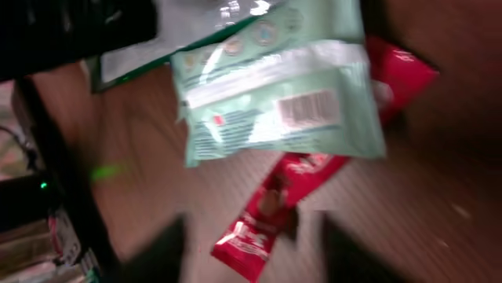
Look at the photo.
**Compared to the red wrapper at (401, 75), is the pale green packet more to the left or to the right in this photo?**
left

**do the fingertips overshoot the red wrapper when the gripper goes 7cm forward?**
yep

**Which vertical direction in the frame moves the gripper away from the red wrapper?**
down

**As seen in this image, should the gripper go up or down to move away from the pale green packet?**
down

